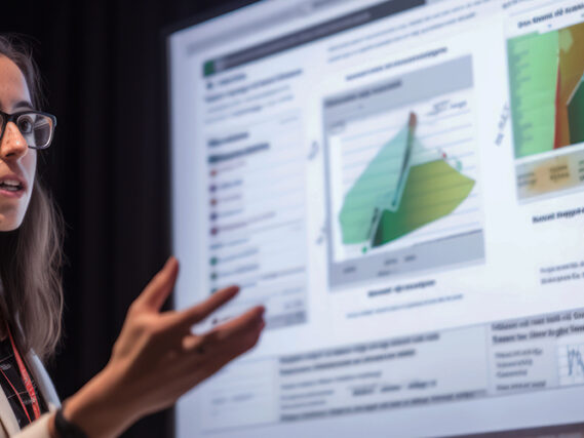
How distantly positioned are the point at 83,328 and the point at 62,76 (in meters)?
0.89

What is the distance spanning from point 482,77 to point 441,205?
0.99 ft

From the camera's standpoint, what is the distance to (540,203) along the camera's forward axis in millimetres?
2083

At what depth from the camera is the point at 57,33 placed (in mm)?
3454

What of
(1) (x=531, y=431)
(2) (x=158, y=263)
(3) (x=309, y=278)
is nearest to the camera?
(1) (x=531, y=431)

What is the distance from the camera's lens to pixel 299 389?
2.40 m

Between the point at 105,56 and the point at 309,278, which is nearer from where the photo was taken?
the point at 309,278

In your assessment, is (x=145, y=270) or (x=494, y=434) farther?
(x=145, y=270)

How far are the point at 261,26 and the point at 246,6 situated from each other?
8cm

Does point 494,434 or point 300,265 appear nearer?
point 494,434

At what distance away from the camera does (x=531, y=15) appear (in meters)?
2.18

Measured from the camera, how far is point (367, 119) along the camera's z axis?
2435 millimetres

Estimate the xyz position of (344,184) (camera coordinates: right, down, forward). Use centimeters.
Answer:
(13, -9, 243)

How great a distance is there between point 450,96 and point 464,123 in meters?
0.08

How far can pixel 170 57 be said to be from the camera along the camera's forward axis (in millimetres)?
2920

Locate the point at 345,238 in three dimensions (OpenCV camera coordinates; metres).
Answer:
(0.13, 0.05, 2.40)

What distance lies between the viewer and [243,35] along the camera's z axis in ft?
9.06

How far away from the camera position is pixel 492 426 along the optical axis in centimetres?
207

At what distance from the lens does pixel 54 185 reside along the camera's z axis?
3351mm

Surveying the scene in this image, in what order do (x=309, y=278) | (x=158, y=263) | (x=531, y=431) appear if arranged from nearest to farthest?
(x=531, y=431), (x=309, y=278), (x=158, y=263)

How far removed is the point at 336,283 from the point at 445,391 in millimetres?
392

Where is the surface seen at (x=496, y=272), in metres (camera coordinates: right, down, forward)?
(0.44, 0.11, 2.13)
